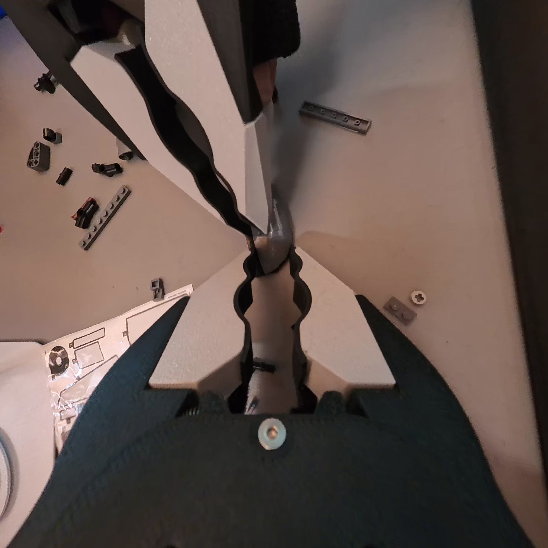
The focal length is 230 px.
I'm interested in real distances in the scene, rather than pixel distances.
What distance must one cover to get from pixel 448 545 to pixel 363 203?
0.143 m

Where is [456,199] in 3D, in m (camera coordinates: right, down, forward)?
(0.106, -0.043, 0.134)

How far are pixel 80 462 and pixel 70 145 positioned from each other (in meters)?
0.264

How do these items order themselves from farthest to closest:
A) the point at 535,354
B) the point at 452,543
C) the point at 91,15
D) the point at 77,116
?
1. the point at 77,116
2. the point at 535,354
3. the point at 91,15
4. the point at 452,543

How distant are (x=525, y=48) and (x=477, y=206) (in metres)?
0.077

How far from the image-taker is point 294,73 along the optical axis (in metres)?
0.162

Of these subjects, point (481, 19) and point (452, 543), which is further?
point (481, 19)

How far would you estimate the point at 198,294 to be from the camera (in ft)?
0.310

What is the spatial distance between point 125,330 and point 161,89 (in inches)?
6.38

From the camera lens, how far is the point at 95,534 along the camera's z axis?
3.7cm

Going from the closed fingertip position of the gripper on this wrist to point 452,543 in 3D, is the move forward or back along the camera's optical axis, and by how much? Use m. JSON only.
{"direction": "back", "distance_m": 0.115}

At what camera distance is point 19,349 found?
7.93 inches

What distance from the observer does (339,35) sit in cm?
15.6

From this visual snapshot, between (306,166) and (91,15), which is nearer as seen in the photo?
(91,15)

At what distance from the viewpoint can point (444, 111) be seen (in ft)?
0.453

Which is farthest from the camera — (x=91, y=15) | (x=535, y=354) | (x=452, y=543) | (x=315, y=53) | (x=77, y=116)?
(x=77, y=116)

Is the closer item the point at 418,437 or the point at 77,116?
the point at 418,437

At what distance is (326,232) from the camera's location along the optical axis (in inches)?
5.91

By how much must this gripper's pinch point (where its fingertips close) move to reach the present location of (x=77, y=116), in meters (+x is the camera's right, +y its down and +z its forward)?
(-0.177, -0.126, 0.056)

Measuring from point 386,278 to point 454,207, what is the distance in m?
0.055

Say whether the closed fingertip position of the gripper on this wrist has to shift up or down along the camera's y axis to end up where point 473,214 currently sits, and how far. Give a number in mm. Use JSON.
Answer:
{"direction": "up", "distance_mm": 18}

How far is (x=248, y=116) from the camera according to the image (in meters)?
0.083

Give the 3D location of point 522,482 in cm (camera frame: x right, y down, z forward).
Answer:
(12.7, 10.7, 11.8)

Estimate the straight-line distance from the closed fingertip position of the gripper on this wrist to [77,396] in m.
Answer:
0.196

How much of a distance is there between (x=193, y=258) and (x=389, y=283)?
13.5cm

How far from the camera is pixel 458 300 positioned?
130 millimetres

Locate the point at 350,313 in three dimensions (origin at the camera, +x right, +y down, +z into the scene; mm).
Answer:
(28, 15, 85)
